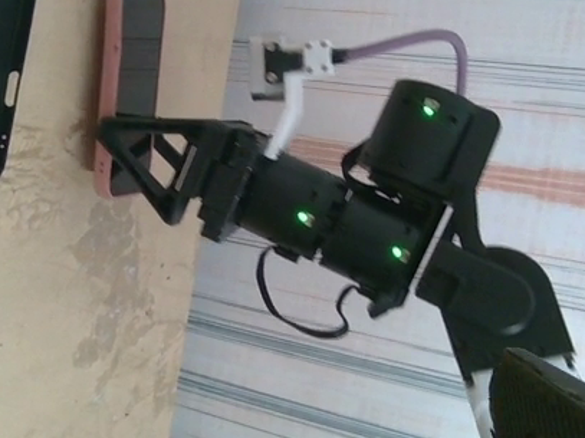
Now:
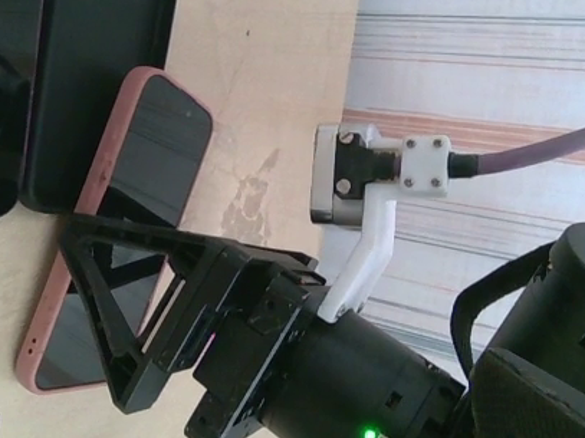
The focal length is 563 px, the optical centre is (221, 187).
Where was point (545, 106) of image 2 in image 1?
hidden
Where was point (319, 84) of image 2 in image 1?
[194, 99]
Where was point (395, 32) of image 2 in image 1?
hidden
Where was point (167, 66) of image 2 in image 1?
[32, 61]
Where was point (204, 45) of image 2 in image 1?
[72, 46]
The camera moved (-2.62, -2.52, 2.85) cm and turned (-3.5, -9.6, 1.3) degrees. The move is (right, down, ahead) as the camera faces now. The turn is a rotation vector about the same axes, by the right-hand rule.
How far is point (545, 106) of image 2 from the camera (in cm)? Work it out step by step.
In image 1: hidden, so can't triangulate
Depth by eye ~ 54.3 cm
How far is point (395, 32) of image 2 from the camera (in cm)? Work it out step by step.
In image 1: hidden, so can't triangulate
Depth by eye ~ 60.6 cm
